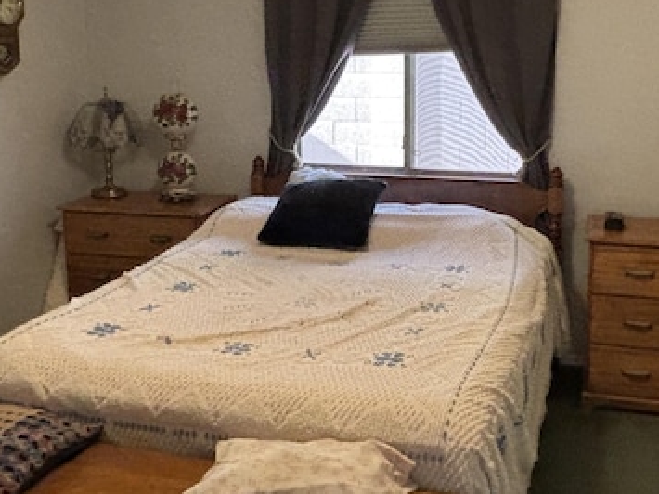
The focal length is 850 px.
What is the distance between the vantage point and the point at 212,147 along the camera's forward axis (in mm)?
4201

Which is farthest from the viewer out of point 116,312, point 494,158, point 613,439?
point 494,158

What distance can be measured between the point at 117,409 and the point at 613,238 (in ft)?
6.50

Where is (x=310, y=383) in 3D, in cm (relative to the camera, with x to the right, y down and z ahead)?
(-4, 33, 213)

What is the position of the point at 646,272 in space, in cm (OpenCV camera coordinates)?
(121, 9, 323)

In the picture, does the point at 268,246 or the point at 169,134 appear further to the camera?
the point at 169,134

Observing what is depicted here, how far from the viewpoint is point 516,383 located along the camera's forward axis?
2296 mm

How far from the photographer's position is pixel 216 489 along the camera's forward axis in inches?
70.3

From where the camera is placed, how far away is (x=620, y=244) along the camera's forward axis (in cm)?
323

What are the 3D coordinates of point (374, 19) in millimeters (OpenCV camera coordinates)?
(201, -1026, 3782)

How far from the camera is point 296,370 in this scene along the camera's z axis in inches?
87.1

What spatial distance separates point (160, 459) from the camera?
6.87 ft

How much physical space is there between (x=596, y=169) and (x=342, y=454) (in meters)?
2.26

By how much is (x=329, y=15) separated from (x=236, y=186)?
0.97 m

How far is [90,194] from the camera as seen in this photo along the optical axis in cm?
435

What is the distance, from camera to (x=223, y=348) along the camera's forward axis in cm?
241

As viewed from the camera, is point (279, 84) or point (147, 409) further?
point (279, 84)

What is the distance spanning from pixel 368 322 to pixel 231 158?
1.82m

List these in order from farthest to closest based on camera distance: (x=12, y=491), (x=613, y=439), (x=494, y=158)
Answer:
(x=494, y=158) → (x=613, y=439) → (x=12, y=491)

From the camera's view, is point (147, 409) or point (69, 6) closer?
point (147, 409)

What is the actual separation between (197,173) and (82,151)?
2.00ft

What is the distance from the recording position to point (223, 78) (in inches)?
161

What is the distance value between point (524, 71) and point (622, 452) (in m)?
1.58
